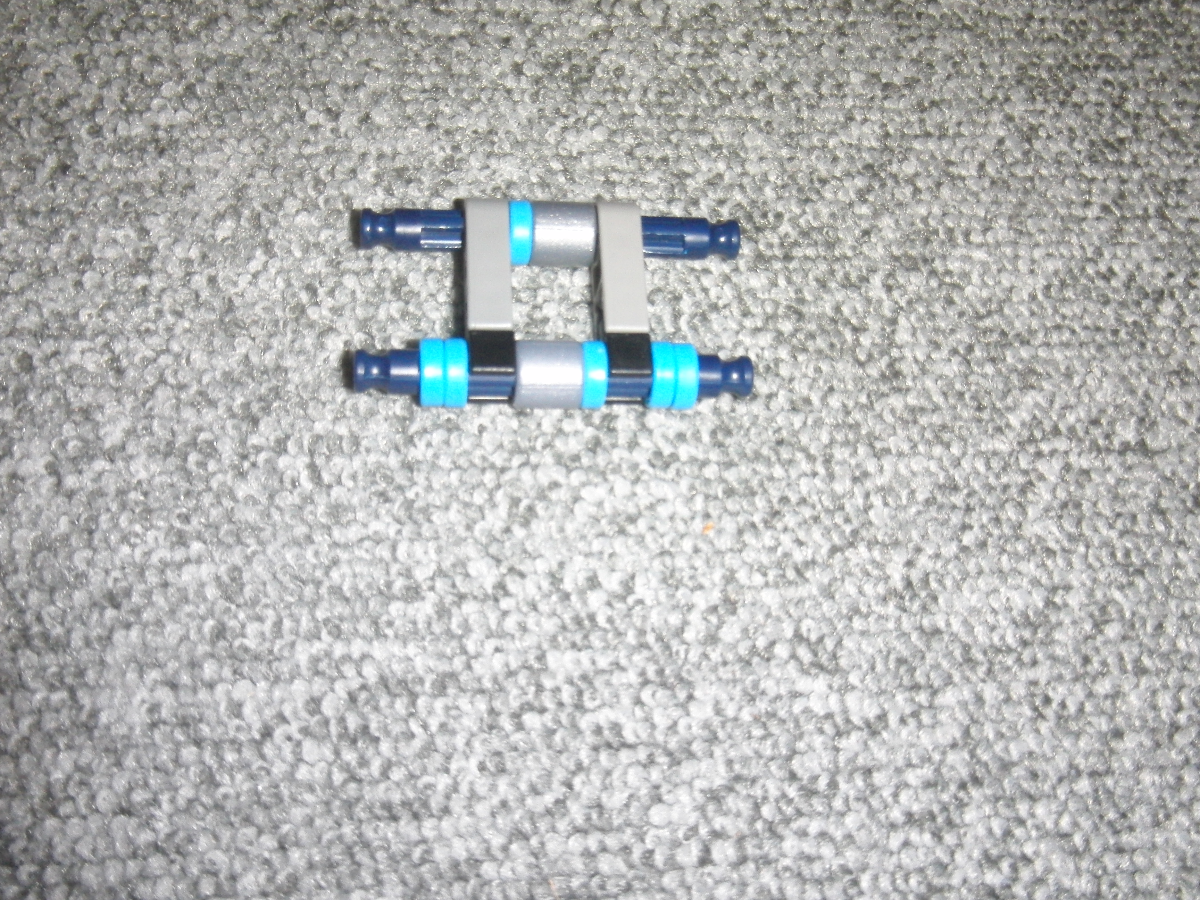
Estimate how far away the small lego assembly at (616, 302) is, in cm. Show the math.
Edge pixels: (352, 356), (752, 364)
Physical size ≈ 5.6 cm
Apparent size = √((752 − 352)² + (364 − 356)²) = 400 px
Focal length ≈ 1320 px
Depth = focal length × physical size / apparent size = 1320 × 5.6 / 400 = 18.5 cm
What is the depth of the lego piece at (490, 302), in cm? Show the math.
Edge pixels: (352, 355), (752, 364)
Physical size ≈ 5.6 cm
Apparent size = √((752 − 352)² + (364 − 355)²) = 400 px
Depth = focal length × physical size / apparent size = 1320 × 5.6 / 400 = 18.5 cm
